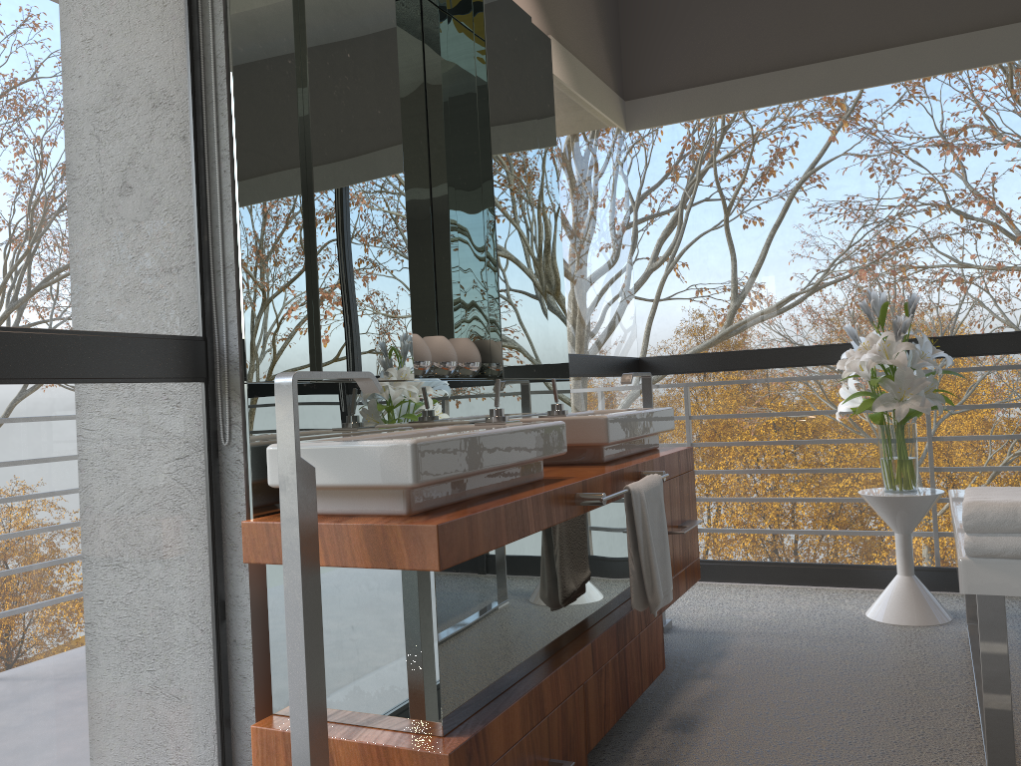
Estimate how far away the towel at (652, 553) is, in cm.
241.7
